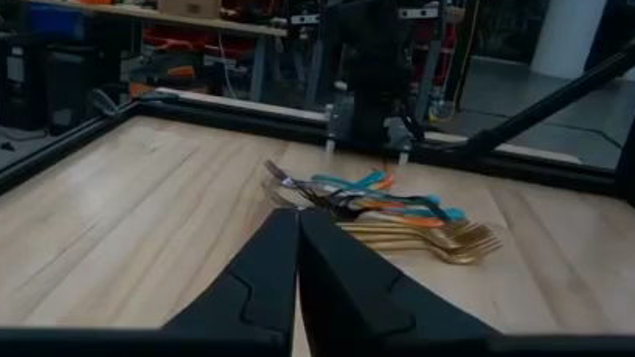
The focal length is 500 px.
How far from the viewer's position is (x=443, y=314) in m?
0.066

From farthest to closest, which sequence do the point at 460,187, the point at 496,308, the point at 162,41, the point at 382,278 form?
the point at 162,41 → the point at 460,187 → the point at 496,308 → the point at 382,278

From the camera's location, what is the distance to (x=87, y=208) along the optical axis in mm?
483

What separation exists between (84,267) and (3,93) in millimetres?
2996

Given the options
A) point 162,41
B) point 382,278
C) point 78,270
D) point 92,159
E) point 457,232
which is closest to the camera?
point 382,278

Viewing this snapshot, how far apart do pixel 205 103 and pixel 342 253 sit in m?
0.771

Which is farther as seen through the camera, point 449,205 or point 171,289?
point 449,205

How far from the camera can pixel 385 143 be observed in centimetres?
76.1

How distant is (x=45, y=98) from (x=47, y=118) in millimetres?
127

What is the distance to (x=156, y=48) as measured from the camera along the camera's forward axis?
315.9cm

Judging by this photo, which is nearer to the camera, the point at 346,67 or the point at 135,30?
the point at 346,67

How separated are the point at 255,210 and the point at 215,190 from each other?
2.42 inches

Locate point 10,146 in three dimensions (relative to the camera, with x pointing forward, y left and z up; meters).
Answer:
(2.631, 1.725, 0.175)

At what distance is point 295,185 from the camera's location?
610 mm

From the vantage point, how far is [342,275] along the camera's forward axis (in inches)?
2.99

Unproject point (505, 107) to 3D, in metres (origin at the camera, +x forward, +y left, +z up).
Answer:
(4.073, -1.447, 0.555)

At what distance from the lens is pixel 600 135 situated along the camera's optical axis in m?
3.865

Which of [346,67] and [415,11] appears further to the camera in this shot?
[346,67]

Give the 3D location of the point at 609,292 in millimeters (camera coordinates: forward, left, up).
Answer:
(502, -267, -105)

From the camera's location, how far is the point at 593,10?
4.762 m

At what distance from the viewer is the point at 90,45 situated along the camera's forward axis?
2.832 meters

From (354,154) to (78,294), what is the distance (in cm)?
47.1

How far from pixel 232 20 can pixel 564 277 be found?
2.606m
